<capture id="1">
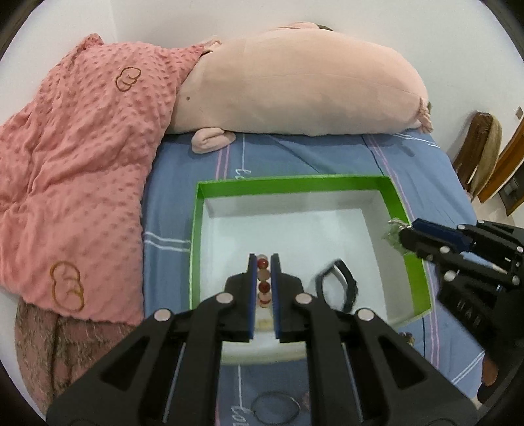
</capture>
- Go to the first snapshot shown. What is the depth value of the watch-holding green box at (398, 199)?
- The depth is 23.9 cm.
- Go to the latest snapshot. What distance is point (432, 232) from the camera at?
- It's roughly 11.6 cm from the lens.
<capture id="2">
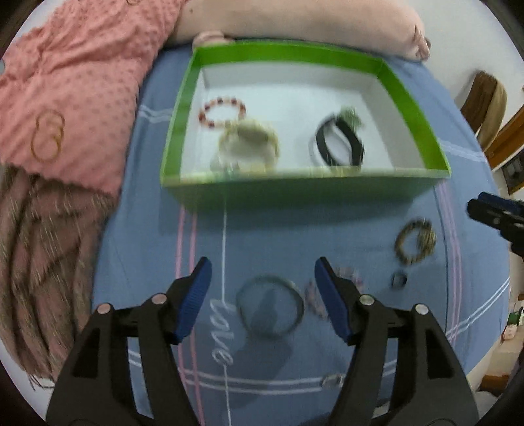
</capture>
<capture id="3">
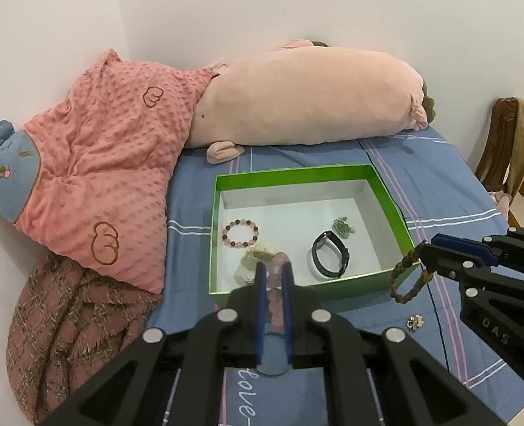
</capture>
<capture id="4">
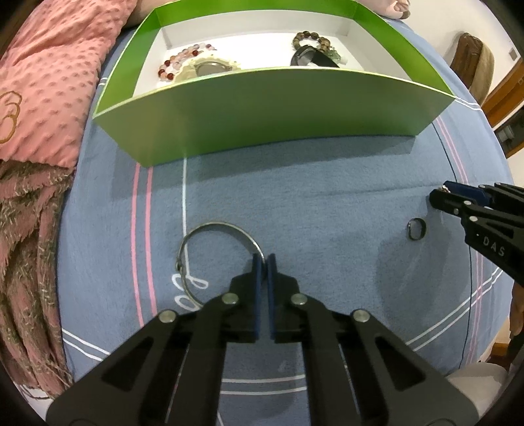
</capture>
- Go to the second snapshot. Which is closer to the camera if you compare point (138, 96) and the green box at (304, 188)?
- The green box at (304, 188) is closest.
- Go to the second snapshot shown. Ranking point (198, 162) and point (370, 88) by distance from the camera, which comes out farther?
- Point (370, 88) is farther.
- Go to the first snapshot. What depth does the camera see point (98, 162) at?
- About 21.6 cm from the camera.
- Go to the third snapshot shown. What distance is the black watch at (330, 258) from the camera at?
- Roughly 36.2 cm from the viewpoint.
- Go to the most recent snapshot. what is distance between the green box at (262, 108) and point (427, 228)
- 17.2 cm or so.
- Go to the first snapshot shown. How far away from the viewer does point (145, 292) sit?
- I'd say 22.5 cm.
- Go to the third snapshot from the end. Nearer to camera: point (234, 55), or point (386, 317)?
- Going with point (386, 317).
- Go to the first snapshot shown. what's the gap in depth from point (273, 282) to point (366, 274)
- Estimated 15.8 cm.
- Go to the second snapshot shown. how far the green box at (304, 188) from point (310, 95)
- Around 18.5 cm, point to point.
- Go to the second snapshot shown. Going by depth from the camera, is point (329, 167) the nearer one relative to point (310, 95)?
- Yes
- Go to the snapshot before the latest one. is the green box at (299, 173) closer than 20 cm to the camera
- No
